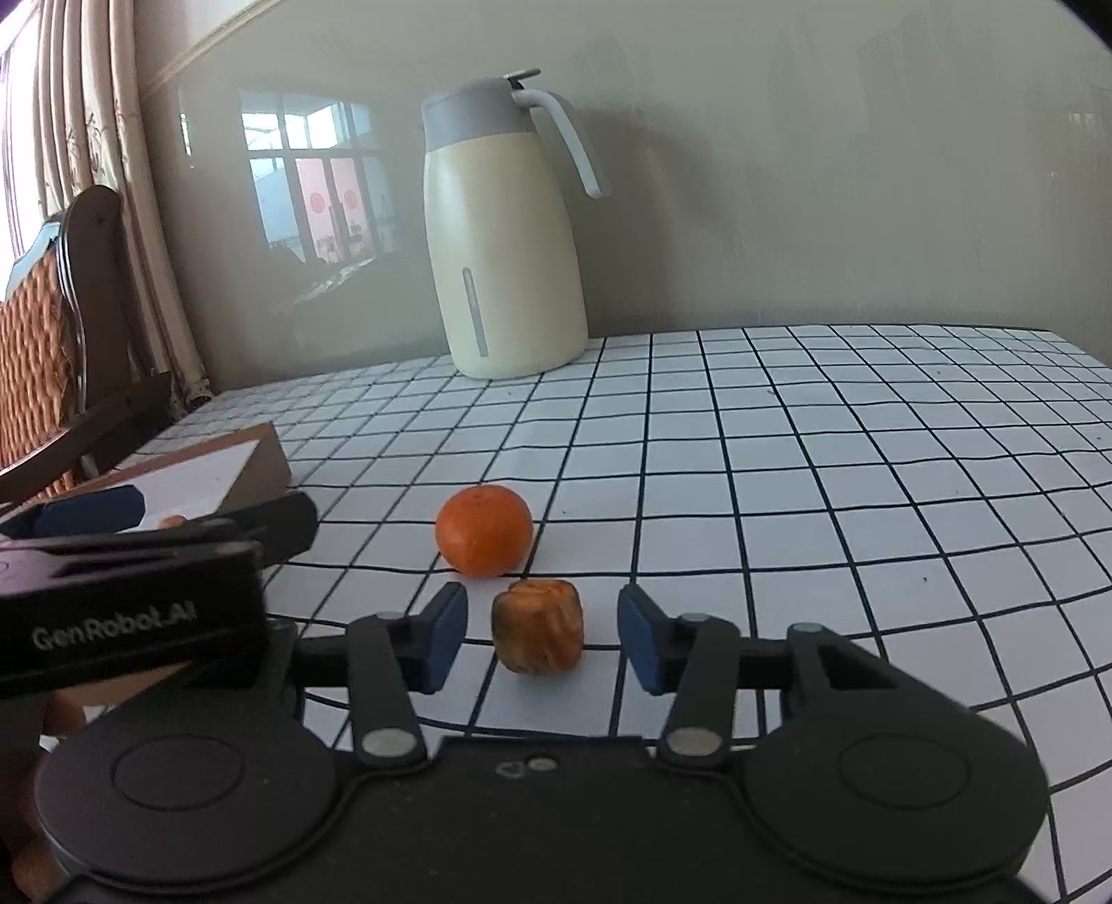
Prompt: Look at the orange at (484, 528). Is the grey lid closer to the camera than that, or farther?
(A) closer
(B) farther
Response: B

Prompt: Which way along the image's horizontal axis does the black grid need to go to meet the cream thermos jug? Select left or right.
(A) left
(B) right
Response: A

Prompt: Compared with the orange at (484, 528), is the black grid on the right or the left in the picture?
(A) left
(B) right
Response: B

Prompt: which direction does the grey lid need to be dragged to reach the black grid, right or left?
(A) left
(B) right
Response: B

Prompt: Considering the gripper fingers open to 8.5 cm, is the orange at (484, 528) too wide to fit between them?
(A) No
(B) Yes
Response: A

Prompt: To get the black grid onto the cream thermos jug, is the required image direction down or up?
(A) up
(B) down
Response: A

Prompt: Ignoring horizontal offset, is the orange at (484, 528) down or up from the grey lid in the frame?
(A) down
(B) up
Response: A

